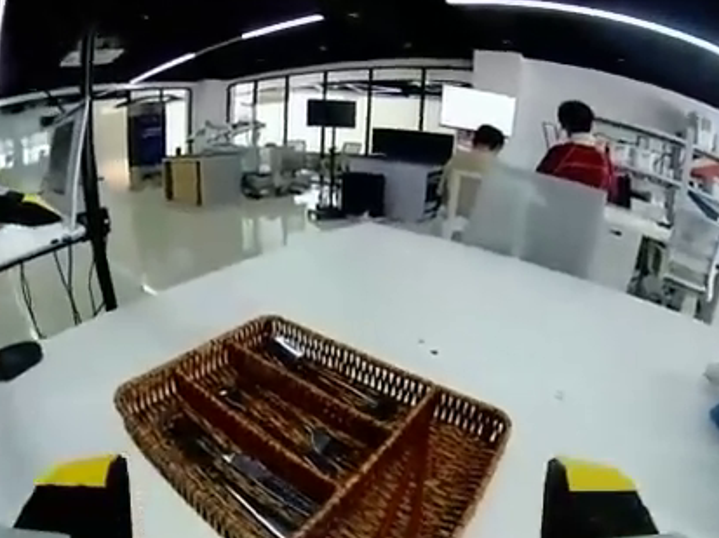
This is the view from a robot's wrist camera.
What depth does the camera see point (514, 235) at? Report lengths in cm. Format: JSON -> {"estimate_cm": 114}
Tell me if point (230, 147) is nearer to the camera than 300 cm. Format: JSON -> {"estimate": false}
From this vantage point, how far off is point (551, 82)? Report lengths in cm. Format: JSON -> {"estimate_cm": 368}
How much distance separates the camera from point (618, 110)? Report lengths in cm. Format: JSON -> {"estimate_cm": 326}
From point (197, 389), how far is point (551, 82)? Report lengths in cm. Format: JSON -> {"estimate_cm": 488}
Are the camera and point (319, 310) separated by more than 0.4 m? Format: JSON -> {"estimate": true}
